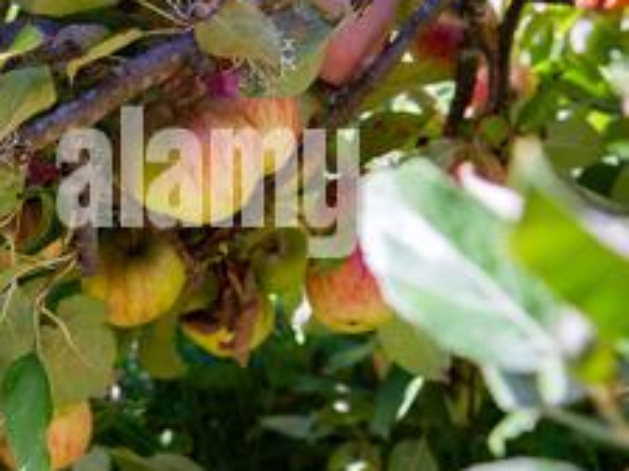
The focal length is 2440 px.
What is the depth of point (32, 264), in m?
1.00
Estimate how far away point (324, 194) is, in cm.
112.0
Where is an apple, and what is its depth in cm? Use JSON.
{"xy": [217, 158], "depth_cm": 101.1}
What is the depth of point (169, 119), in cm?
101.7
